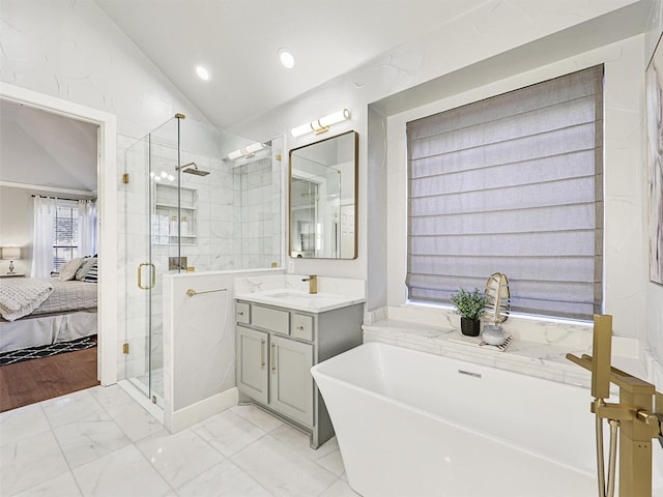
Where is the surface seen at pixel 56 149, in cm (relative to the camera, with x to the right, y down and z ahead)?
(-449, -161, 515)

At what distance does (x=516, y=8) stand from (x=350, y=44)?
1.04 m

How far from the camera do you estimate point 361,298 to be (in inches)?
93.4

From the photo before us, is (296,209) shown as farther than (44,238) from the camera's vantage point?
No

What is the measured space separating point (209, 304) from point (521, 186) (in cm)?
230

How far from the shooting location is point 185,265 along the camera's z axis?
2377mm

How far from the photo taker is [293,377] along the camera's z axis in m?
2.10

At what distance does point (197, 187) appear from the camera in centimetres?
260

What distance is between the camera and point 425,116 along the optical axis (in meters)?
2.41

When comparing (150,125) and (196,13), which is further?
(150,125)

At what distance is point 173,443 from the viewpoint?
6.59 ft

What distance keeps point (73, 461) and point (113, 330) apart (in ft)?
3.92

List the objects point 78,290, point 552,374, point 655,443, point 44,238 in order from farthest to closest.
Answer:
point 44,238
point 78,290
point 552,374
point 655,443

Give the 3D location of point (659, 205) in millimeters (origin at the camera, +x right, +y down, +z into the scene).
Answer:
(1337, -175, 1286)

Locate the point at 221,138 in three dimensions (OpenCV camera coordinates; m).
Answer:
(-0.96, -0.96, 2.74)

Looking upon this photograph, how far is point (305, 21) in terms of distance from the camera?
2230 mm

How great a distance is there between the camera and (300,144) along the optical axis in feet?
9.36

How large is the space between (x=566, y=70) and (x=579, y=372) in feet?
5.49

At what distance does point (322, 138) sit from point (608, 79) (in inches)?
73.0

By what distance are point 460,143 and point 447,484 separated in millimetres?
2015

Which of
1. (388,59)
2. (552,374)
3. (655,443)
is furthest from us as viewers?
(388,59)

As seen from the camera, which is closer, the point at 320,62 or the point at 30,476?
the point at 30,476

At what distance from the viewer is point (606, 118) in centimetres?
172
